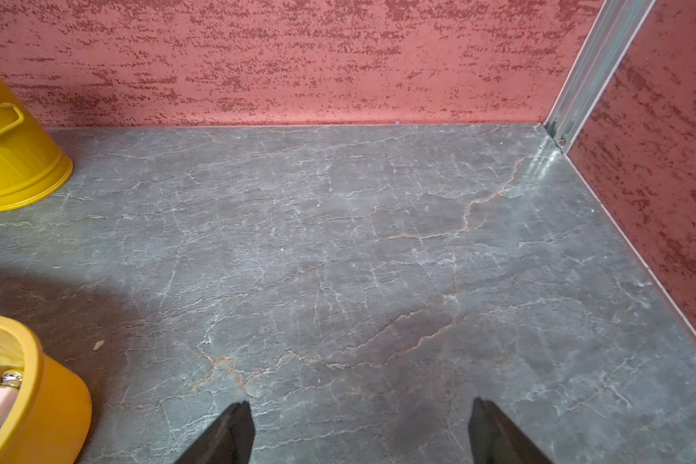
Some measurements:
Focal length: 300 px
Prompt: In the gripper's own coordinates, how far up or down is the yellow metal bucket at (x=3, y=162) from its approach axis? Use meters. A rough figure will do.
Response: 0.03 meters up.

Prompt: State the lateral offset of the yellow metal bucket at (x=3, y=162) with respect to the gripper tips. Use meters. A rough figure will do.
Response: 0.34 meters to the left.

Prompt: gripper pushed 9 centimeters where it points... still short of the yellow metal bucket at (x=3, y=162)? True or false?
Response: true

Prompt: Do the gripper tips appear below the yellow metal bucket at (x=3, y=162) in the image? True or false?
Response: True.

